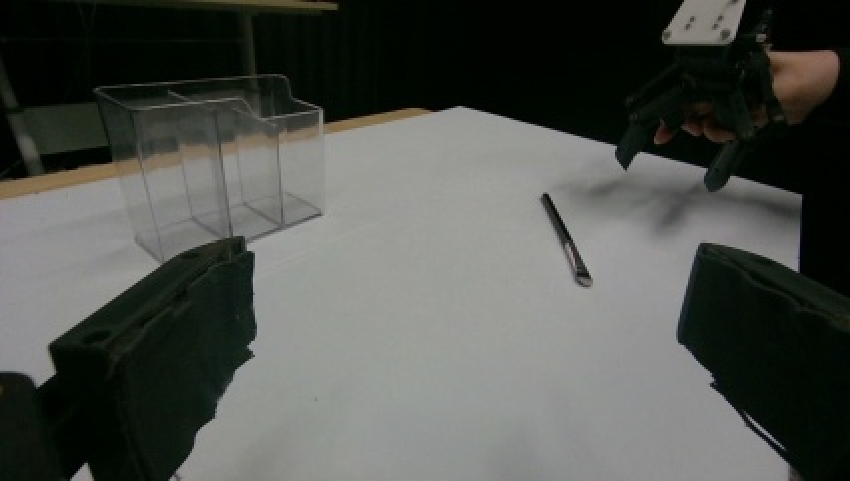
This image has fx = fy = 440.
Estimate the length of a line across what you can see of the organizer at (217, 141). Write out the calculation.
True size ~ 13.4 cm
Edge pixels: (118, 177), (320, 126)
Size in pixels = sqrt((320 - 118)**2 + (177 - 126)**2) = 208 px
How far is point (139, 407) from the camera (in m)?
0.06
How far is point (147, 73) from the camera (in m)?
1.71
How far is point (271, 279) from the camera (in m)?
0.28
